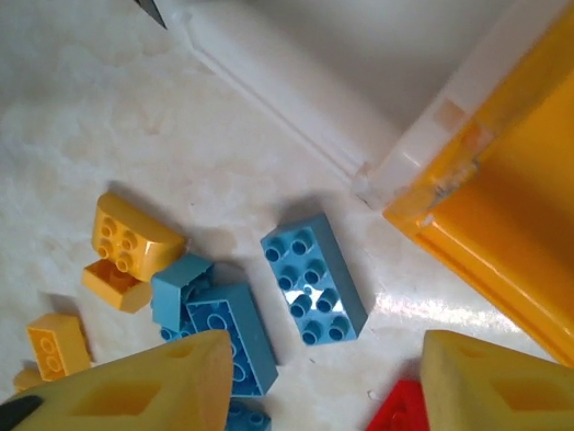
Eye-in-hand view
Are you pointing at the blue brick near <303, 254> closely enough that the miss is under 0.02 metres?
no
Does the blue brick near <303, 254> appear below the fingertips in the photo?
No.
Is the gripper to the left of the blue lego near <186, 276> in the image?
no
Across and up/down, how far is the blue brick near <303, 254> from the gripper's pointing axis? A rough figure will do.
Go 0.01 metres to the left and 0.05 metres down.
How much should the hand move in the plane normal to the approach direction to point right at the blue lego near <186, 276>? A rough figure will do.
To line the gripper up with the blue lego near <186, 276> in its own frame, it should move 0.08 metres to the left and 0.08 metres down.
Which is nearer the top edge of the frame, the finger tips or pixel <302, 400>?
The finger tips are closer to the top edge than pixel <302, 400>.
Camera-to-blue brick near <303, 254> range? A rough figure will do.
Roughly 0.21 metres.
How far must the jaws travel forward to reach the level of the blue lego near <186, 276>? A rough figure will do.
About 0.13 metres along the axis.
